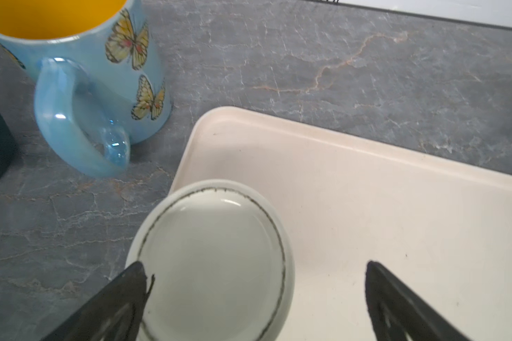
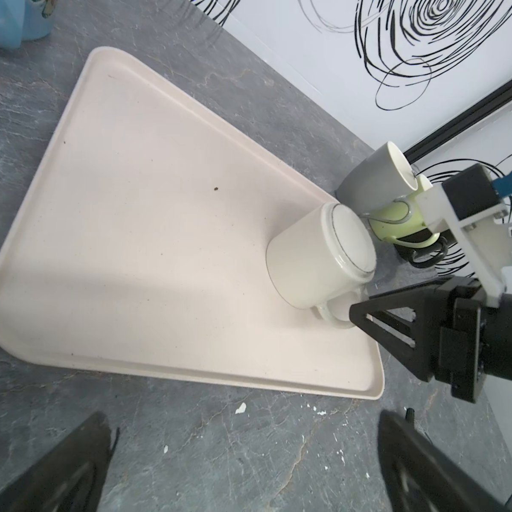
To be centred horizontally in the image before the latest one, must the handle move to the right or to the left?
right
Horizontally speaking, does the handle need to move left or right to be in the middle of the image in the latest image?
right
